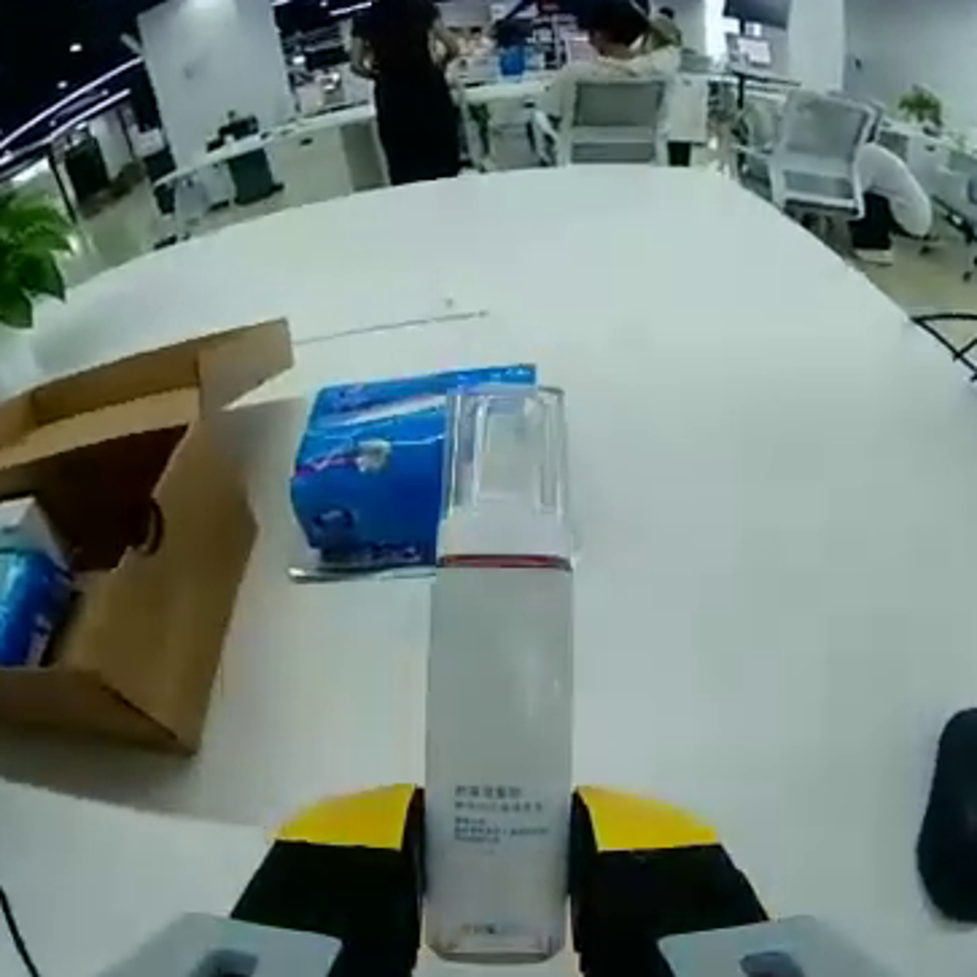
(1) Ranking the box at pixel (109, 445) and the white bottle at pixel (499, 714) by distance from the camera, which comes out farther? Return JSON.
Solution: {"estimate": "box"}
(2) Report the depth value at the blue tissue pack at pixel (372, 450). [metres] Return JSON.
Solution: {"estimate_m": 0.272}
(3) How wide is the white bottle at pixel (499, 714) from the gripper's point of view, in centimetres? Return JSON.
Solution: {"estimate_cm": 2.5}
